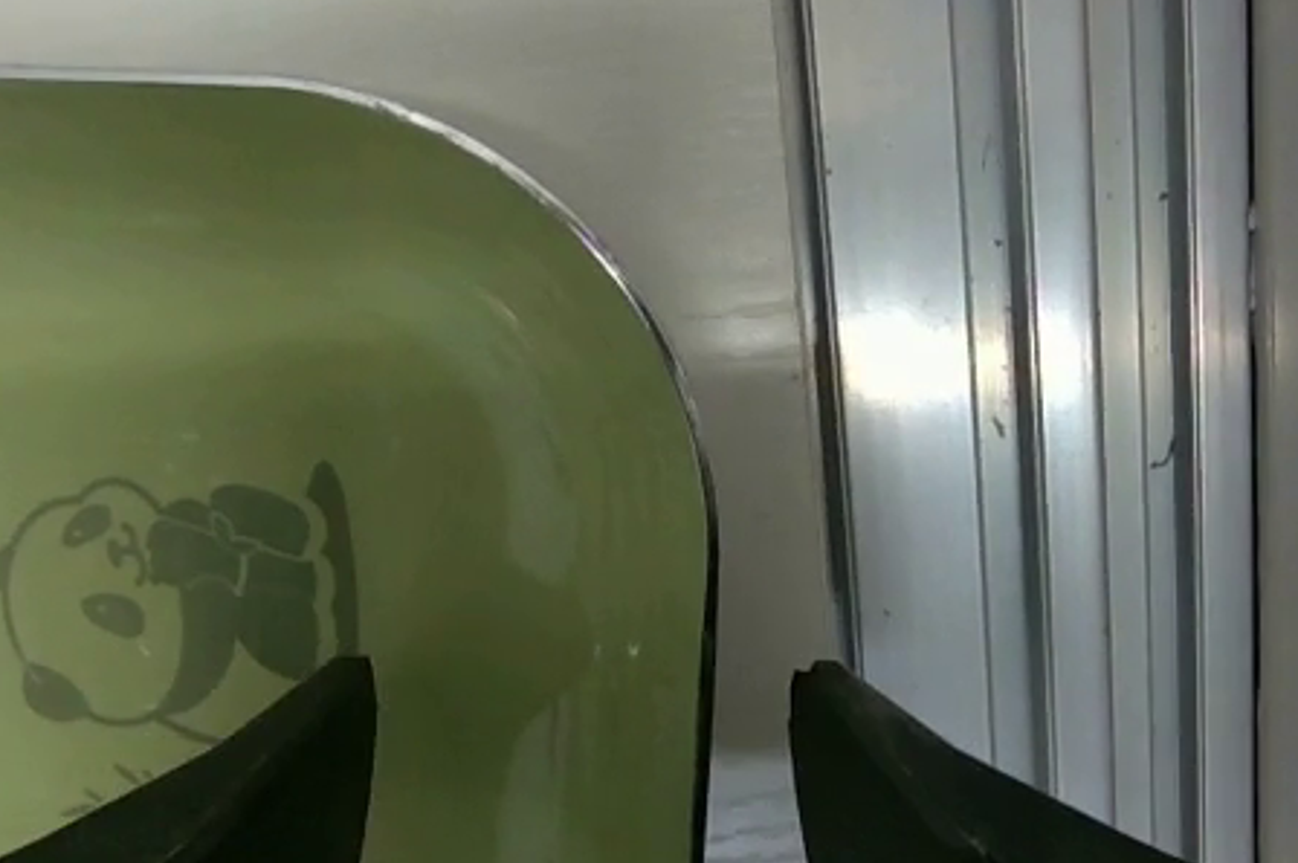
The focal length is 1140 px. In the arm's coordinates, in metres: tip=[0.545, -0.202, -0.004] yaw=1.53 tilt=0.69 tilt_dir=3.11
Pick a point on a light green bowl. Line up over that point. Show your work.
Light green bowl: at (91, 403)
Going straight down, the gripper lands at: (582, 672)
Error right in the picture ≈ -0.062 m
Error up in the picture ≈ 0.037 m
Picture right, in the arm's axes = (cos(yaw), sin(yaw)) = (cos(1.53), sin(1.53)) = (0.041, 0.999)
Picture up, in the arm's axes = (-sin(yaw), cos(yaw)) = (-0.999, 0.041)
Move = error right · picture right + error up · picture up = -0.062 · (0.041, 0.999) + 0.037 · (-0.999, 0.041) = (-0.040, -0.060) m
New position = tip + move = (0.545, -0.202) + (-0.040, -0.060) = (0.505, -0.262) m
Length of the move = √((-0.040)² + (-0.060)²) = 0.072 m
Lined up before moving (within 0.02 m)? 0.072 ≥ 0.02, so no
